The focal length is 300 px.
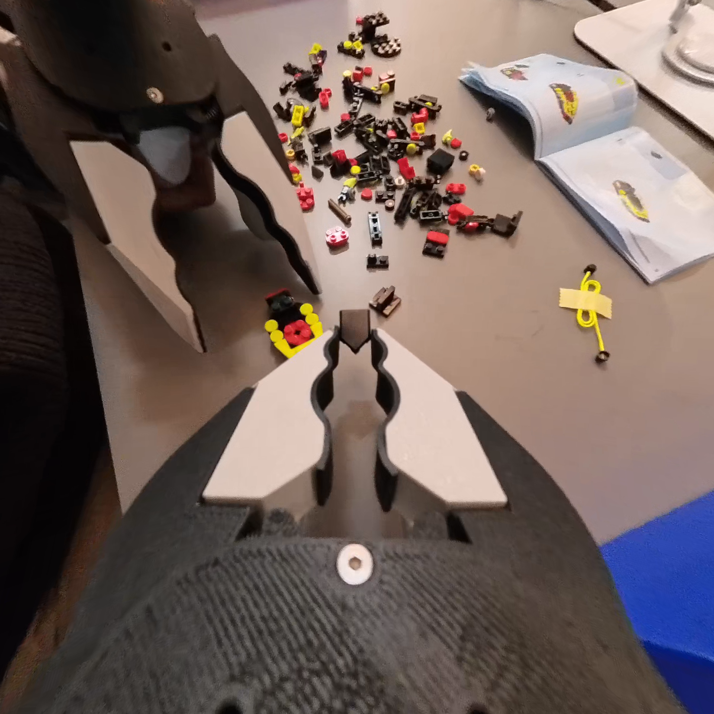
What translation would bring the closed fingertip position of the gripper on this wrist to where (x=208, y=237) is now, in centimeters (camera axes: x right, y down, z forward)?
(-11.1, -7.5, 7.2)

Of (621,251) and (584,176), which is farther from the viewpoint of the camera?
(584,176)

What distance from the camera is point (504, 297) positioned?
0.208m

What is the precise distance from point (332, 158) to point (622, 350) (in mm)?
257

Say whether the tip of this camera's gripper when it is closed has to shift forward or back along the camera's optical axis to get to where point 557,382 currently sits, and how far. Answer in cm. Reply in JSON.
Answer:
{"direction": "forward", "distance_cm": 3.4}

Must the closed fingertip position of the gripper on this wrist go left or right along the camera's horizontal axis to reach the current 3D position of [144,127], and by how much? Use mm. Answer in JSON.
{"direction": "left", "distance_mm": 104}

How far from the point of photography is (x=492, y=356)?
0.631 ft

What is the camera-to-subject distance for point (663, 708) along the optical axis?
0.129ft

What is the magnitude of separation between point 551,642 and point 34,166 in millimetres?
444

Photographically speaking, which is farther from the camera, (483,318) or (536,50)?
(536,50)

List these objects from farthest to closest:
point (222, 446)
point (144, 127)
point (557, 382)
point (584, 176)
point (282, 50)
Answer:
point (282, 50) → point (584, 176) → point (557, 382) → point (144, 127) → point (222, 446)

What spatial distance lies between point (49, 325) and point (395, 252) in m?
0.210

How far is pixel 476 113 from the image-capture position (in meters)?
0.277

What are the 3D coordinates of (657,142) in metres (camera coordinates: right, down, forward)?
(0.256, -0.182, 0.255)

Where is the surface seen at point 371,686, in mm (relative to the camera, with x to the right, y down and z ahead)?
(2, 42, 38)

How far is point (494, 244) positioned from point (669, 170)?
169mm

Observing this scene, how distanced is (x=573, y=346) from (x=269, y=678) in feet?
0.733

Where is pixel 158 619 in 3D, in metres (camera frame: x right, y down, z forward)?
(-0.029, 0.038, 0.044)

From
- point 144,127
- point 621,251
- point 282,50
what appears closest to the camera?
point 144,127

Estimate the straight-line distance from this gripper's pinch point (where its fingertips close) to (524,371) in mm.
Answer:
114

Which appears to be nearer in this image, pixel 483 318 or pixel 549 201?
pixel 483 318

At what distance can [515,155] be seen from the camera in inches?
10.12

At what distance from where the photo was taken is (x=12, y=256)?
0.521 feet

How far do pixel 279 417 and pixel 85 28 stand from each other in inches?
6.98

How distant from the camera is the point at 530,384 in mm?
186

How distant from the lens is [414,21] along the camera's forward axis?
33.0 centimetres

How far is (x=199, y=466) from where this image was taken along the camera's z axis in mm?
70
